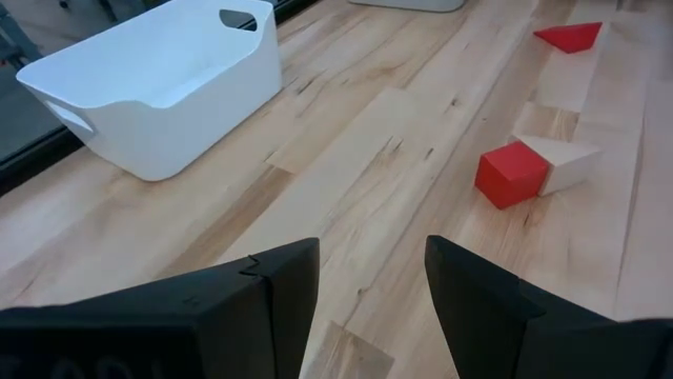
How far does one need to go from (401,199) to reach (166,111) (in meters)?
0.194

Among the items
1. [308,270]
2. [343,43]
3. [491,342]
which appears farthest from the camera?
[343,43]

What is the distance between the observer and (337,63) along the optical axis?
406 mm

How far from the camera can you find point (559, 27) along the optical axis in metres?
0.387

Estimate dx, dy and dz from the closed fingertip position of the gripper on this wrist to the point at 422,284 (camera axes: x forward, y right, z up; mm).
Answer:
(95, 39, -36)

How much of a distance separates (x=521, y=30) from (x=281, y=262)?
1.514ft

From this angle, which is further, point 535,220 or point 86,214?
point 86,214

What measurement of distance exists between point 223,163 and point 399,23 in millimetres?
321

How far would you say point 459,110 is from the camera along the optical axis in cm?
31.8

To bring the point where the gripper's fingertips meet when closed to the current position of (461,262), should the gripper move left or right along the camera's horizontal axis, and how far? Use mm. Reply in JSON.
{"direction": "right", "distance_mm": 20}

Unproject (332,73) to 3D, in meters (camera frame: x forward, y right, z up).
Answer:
(0.391, -0.008, 0.138)

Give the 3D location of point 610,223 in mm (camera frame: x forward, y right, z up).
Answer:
(218, 175, -20)

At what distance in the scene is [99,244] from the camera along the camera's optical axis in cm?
25.4

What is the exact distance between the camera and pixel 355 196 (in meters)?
0.259

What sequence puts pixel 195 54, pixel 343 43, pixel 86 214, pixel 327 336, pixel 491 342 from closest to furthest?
pixel 491 342 < pixel 327 336 < pixel 86 214 < pixel 195 54 < pixel 343 43

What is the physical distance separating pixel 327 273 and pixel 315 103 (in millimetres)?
198

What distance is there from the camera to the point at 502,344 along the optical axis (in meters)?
0.064

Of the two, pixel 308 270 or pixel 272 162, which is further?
pixel 272 162

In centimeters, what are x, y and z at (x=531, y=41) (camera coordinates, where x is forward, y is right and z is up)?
(39.1, 22.2, 17.6)

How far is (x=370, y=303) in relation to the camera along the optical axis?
0.655ft

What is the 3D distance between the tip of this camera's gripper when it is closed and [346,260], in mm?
115

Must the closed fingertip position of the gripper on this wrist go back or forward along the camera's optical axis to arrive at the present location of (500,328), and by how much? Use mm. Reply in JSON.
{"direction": "back", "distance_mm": 45}

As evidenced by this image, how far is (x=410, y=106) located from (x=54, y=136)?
0.349 meters

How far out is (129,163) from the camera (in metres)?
0.286

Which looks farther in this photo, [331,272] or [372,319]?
[331,272]

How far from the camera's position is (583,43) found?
36.1cm

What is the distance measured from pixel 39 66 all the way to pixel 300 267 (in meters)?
0.347
